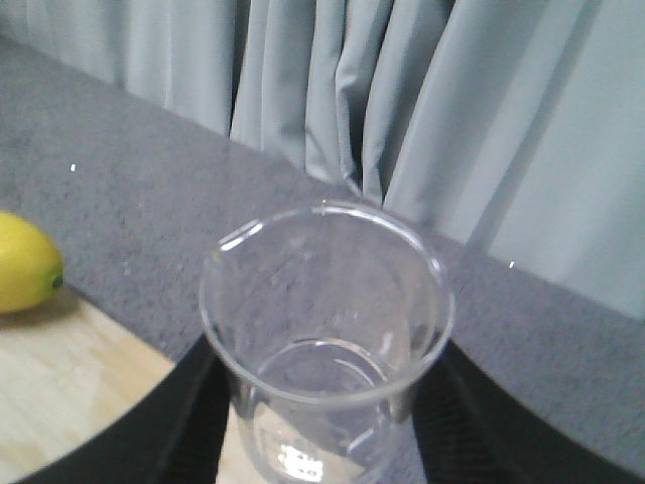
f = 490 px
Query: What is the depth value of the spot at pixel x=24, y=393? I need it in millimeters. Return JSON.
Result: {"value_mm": 279}
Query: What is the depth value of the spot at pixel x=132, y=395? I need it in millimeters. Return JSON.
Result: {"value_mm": 291}
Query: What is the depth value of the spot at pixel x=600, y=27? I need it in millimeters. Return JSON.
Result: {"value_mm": 441}
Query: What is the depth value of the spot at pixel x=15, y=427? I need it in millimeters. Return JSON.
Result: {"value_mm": 263}
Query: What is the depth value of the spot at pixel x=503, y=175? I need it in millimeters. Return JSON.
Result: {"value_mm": 526}
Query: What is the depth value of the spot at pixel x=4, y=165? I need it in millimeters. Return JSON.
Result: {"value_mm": 488}
